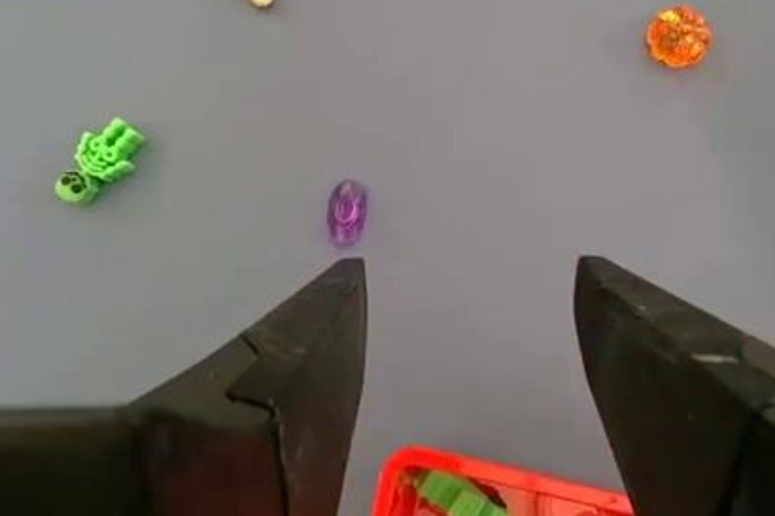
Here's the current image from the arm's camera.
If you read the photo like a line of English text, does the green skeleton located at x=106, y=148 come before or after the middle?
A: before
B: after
A
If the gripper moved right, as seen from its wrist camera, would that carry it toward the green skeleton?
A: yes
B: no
B
